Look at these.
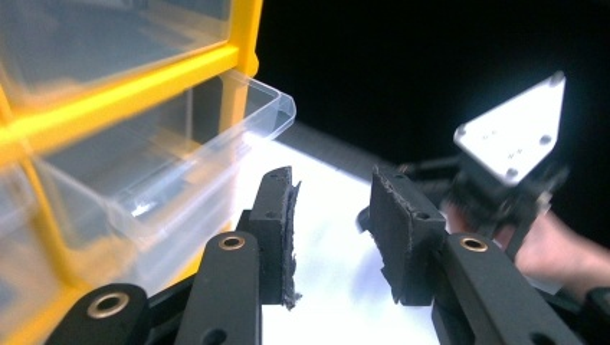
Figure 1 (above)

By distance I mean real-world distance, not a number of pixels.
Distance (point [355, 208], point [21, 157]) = 14.3 inches
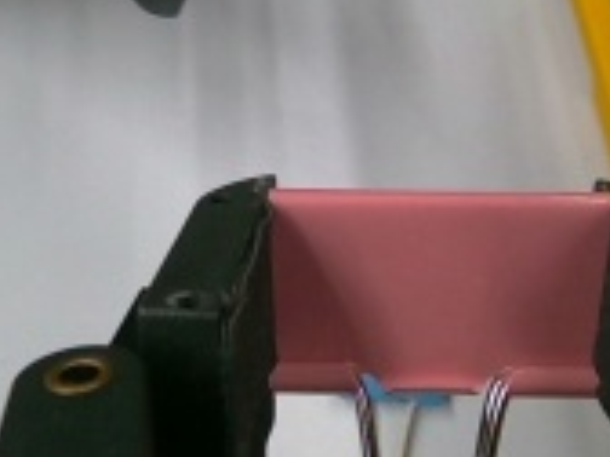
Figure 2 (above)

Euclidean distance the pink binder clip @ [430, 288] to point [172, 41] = 13.0 inches
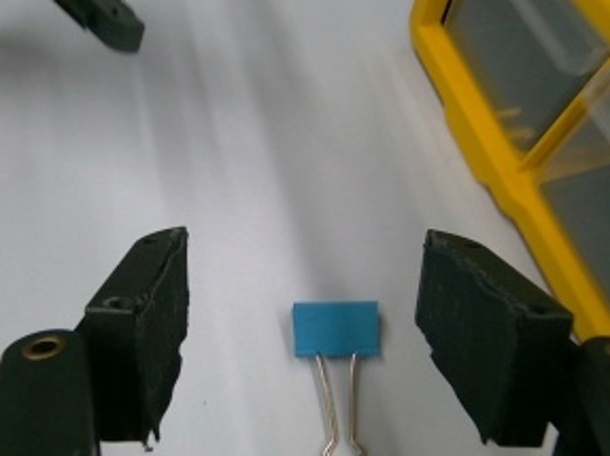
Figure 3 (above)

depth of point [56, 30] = 12.9 inches
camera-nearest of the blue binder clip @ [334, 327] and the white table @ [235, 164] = the blue binder clip
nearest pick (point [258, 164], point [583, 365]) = point [583, 365]
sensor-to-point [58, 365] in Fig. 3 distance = 2.3 inches
